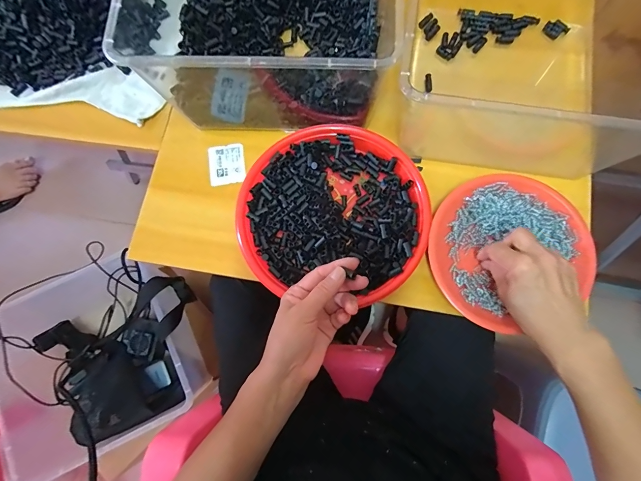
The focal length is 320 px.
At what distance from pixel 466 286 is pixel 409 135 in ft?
0.73

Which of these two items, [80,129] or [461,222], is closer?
[461,222]

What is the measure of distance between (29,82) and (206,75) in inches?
11.65

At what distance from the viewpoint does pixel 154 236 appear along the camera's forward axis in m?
0.44

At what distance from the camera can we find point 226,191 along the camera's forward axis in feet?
1.50

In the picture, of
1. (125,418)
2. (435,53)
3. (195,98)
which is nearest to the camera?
(195,98)

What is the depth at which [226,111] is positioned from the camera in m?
0.49

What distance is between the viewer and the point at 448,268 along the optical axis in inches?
15.31

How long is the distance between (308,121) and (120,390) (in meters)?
0.60

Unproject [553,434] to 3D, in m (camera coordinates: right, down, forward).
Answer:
(0.396, 0.329, 0.507)

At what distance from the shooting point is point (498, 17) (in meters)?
0.47

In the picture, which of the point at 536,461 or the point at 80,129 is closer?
the point at 536,461

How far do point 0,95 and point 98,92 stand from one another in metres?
0.15

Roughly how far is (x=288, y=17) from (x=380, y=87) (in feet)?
0.61

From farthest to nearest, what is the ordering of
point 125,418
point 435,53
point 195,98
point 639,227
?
point 639,227
point 125,418
point 435,53
point 195,98

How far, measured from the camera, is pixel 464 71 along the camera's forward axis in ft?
1.55

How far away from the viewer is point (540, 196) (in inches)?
15.46

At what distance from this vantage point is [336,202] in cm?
42.7

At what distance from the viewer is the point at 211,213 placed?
1.476ft

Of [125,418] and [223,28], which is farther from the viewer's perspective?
[125,418]

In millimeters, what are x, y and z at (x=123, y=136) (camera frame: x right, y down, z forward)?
(-287, -151, 488)

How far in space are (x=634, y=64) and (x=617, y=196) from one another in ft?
1.96

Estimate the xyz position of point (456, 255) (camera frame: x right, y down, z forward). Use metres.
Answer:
(0.176, 0.021, 0.401)
